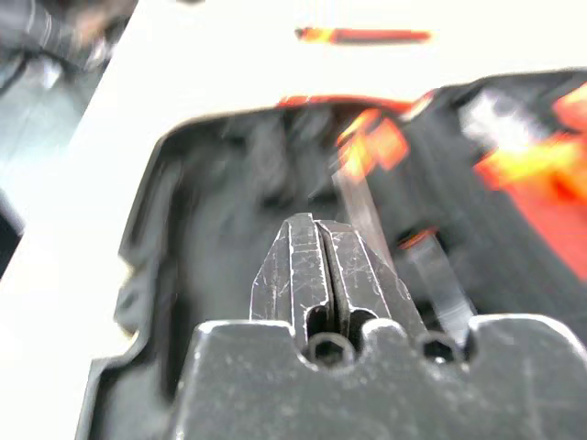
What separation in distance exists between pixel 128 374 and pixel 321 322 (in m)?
0.085

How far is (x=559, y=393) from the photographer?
4.2 cm

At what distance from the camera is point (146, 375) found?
11.8 cm

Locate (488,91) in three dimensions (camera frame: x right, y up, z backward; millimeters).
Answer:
(115, 75, -212)

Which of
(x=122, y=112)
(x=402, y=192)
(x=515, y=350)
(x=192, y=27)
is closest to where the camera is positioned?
(x=515, y=350)

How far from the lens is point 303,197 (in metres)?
0.183

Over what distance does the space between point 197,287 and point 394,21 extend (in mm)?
318

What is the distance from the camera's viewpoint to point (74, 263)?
0.177m

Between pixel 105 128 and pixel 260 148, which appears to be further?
pixel 105 128

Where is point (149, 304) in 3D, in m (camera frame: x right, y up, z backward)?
(-0.052, -0.031, -0.132)

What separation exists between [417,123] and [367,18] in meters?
0.218

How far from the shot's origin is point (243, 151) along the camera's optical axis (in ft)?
0.690

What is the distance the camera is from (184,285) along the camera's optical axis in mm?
161

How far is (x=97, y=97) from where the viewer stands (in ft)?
0.955

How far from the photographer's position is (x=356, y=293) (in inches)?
2.56

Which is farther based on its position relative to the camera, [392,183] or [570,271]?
[392,183]

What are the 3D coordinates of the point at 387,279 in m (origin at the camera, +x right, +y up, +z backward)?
(0.018, -0.011, -0.069)

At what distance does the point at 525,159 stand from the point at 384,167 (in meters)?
0.065

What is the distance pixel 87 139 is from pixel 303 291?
24.6 centimetres

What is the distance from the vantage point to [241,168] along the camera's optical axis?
0.204m

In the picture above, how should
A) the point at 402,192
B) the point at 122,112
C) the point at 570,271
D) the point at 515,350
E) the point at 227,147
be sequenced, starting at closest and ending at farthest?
1. the point at 515,350
2. the point at 570,271
3. the point at 402,192
4. the point at 227,147
5. the point at 122,112

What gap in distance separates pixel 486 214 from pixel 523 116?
0.083 metres
